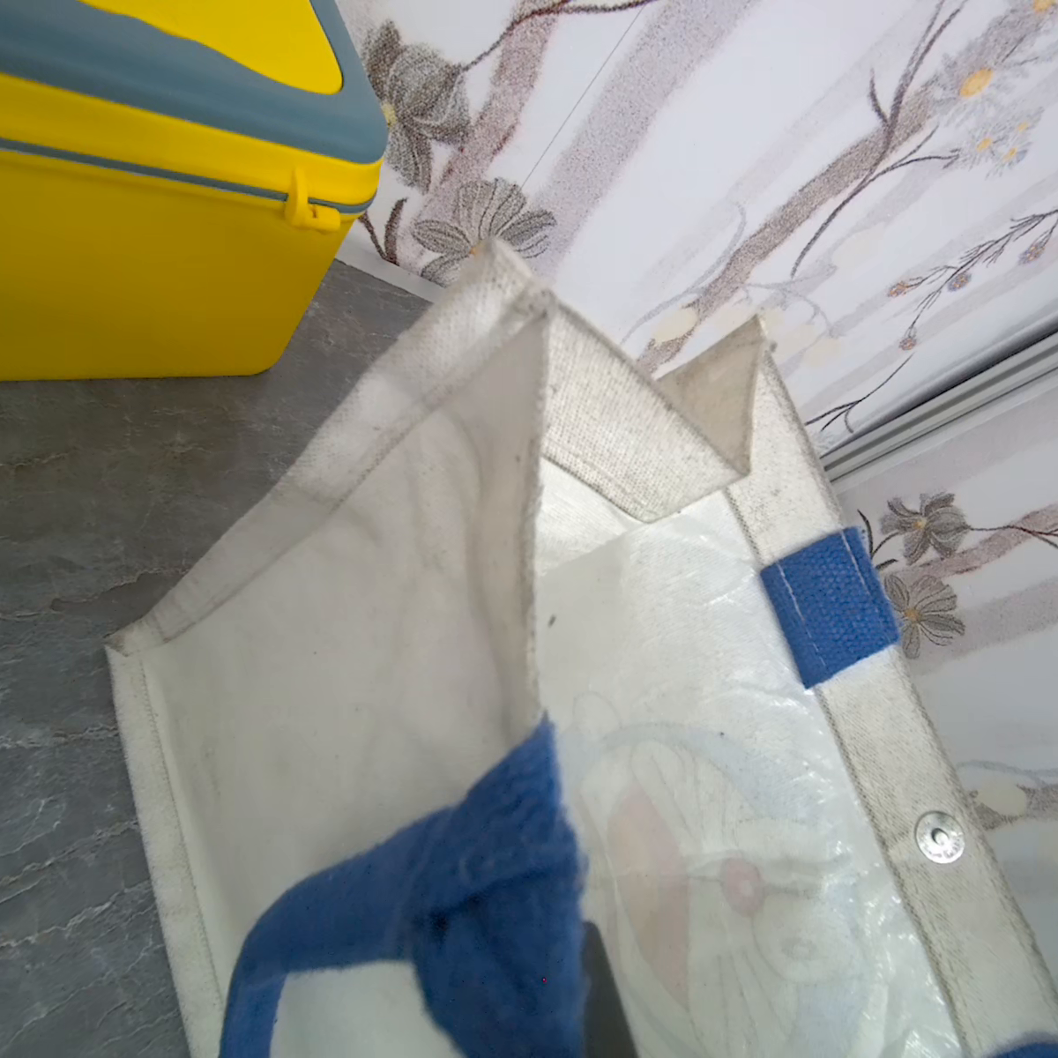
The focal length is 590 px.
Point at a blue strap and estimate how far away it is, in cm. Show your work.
Pixel: (823, 582)
Edge pixels: (807, 547), (854, 663)
Span in pixels = √((854 − 807)² + (663 − 547)²) = 125 px
Physical span ≈ 4.0 cm
Depth = focal length × physical span ÷ span in pixels = 590 × 4.0 ÷ 125 = 18.9 cm
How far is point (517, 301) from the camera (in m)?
0.109
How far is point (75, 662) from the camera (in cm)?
22.0
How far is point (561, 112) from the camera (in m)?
0.363
